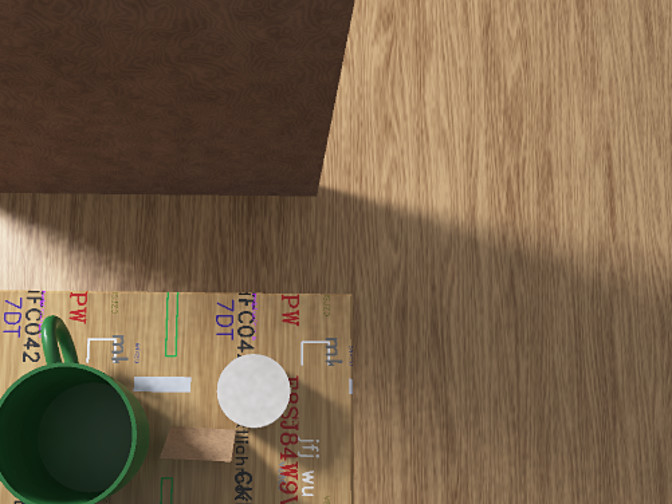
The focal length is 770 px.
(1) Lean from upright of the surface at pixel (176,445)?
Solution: 25 degrees
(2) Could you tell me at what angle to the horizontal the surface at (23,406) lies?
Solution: 88 degrees
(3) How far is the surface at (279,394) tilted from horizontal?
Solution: 0 degrees
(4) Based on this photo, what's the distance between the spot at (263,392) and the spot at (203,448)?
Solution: 6 centimetres
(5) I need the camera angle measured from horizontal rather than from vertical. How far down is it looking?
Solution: 75 degrees
